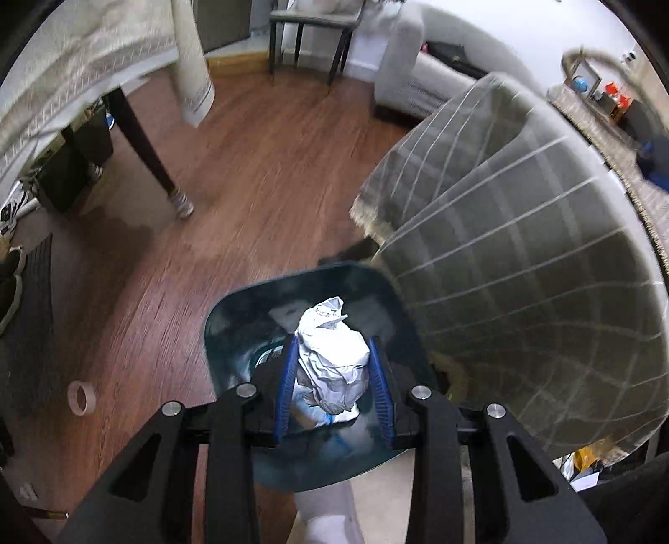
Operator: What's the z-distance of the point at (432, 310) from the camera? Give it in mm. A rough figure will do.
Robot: Approx. 218 mm
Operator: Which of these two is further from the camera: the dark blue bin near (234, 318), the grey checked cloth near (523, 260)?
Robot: The dark blue bin
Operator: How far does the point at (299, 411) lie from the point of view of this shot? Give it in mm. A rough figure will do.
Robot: Approx. 438 mm
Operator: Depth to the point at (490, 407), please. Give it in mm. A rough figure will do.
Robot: Approx. 63 mm
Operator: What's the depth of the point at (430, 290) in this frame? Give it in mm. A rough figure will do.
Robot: Approx. 212 mm
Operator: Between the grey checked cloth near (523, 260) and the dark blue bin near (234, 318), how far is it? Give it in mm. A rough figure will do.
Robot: Approx. 305 mm
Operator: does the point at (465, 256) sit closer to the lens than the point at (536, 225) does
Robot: Nope
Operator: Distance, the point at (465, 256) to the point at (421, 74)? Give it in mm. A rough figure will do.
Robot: Approx. 980 mm
